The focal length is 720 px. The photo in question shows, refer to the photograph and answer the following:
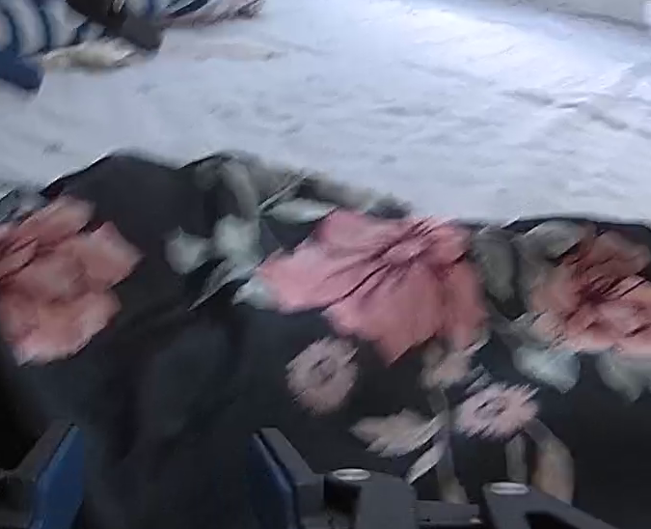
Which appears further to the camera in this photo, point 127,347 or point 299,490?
point 127,347

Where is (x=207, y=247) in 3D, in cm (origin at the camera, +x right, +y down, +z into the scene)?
(-4.9, -0.7, 30.1)

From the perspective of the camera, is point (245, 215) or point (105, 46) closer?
point (245, 215)

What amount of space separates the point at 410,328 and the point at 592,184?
1.017 ft

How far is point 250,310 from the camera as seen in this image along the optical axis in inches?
10.67

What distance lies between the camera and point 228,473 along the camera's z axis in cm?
21.0

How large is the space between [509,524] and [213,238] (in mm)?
238

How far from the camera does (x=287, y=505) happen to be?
3.81 inches

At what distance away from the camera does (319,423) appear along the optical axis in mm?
236

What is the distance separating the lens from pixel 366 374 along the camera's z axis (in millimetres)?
255

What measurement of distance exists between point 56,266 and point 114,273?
0.024m

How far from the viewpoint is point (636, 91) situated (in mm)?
906

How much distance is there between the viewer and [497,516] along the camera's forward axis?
85 mm

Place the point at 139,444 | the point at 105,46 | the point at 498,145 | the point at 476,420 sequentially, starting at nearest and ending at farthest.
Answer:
the point at 139,444 → the point at 476,420 → the point at 498,145 → the point at 105,46

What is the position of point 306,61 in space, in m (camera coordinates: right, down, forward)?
(-0.017, -0.229, 0.797)

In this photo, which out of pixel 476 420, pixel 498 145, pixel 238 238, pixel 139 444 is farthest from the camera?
pixel 498 145

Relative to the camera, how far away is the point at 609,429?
0.240 meters

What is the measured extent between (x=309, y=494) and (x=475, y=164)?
17.74 inches

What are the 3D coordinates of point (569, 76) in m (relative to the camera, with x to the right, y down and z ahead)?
(0.334, -0.244, 0.904)

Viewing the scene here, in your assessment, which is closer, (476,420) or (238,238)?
(476,420)

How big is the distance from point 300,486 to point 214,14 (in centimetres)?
102.7

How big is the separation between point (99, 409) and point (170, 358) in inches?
1.29

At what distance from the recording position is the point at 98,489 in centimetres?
19.2
